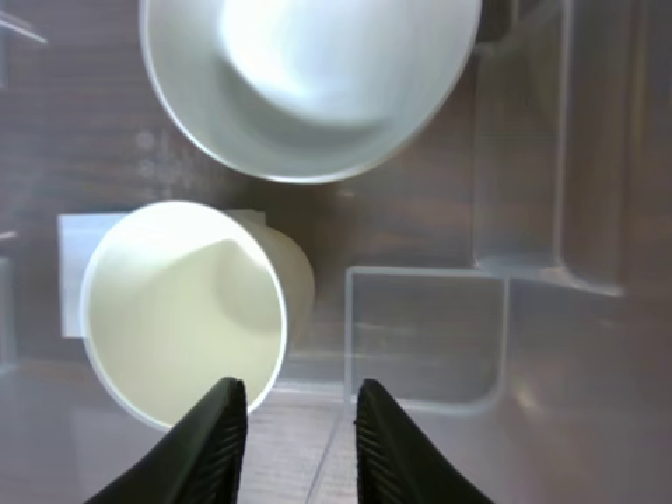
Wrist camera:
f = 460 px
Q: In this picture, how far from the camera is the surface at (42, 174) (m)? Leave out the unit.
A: 0.251
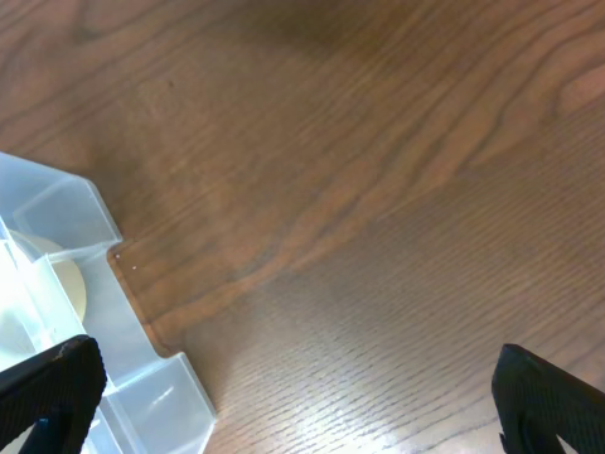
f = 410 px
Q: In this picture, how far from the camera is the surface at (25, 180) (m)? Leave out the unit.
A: 0.308
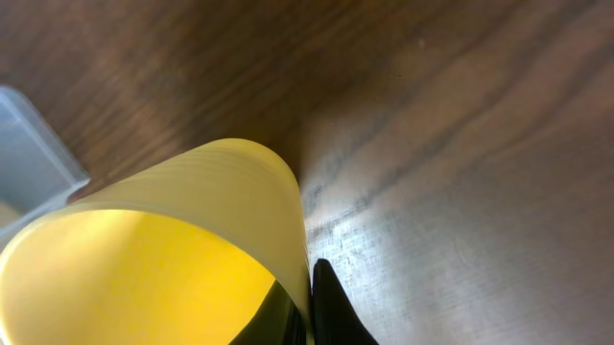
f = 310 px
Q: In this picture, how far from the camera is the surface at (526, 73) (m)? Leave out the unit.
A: 0.123
